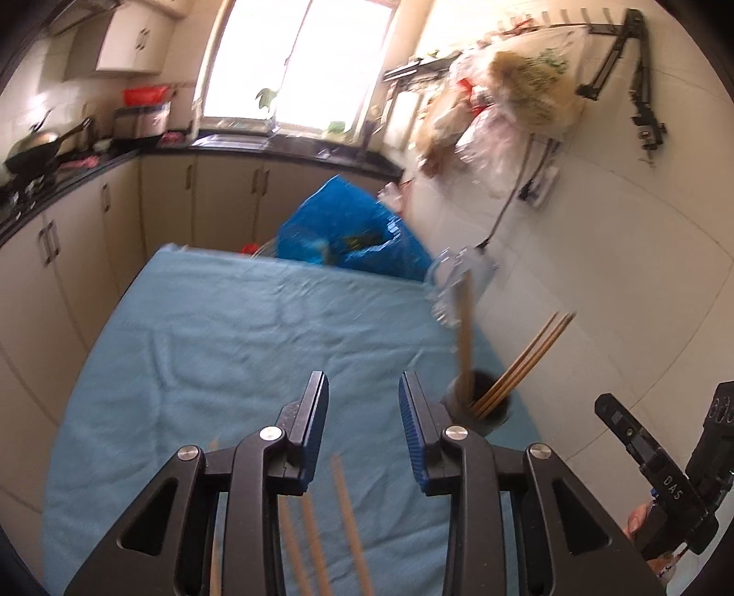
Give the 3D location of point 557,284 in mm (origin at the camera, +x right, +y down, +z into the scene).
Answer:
(418, -49, 509)

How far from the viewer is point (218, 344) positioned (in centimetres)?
35.5

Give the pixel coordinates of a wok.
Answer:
(37, 151)

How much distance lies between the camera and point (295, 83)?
4.453 feet

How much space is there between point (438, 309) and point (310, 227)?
1.380ft

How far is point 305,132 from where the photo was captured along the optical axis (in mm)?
1592

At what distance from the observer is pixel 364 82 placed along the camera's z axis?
1451mm

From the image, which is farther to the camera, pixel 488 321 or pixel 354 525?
pixel 488 321

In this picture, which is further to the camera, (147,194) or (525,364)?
(147,194)

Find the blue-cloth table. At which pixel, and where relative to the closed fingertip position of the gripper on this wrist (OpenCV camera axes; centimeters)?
(230,330), offset (-19.9, 0.1, 25.1)

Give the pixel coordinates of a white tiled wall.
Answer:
[620,275]

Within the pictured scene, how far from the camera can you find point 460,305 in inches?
10.95

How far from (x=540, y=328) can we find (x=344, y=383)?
0.457 metres

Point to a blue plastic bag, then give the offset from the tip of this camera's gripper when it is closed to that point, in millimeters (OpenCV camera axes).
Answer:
(353,234), offset (-35, -260, 731)

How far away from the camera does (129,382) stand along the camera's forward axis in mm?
252

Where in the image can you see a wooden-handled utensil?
[466,339]

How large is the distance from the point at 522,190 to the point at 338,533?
0.761 metres

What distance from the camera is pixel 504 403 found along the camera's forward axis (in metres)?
0.291

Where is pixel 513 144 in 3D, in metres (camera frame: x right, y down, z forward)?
(0.386, -0.423, 0.572)

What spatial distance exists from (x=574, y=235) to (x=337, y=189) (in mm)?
624

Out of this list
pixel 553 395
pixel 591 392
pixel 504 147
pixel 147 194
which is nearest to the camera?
pixel 591 392

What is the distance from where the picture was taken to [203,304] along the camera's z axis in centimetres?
40.3

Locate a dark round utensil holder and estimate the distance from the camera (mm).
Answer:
(498,416), 278 mm
